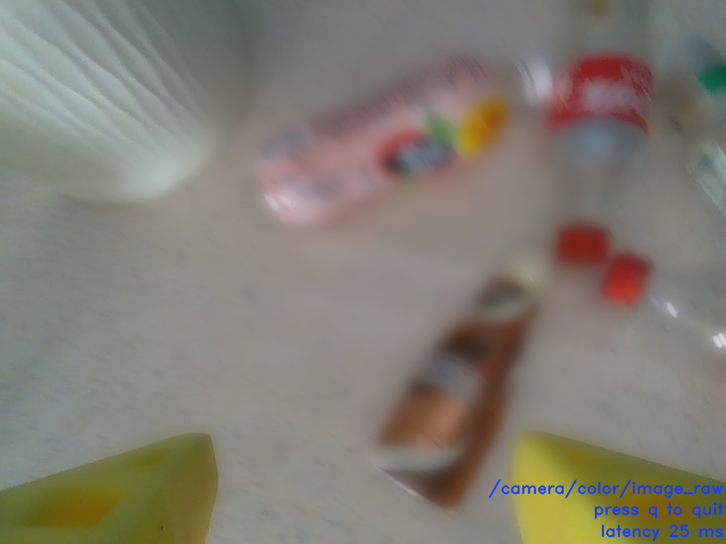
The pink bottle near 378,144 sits 10.2 inches from the gripper's fingertips.
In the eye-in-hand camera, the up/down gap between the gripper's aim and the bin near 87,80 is 1.9 inches up.
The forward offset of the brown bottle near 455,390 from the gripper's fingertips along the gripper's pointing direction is 5.8 inches.
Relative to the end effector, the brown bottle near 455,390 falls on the right.
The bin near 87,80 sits 10.9 inches from the camera.
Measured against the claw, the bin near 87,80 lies left.
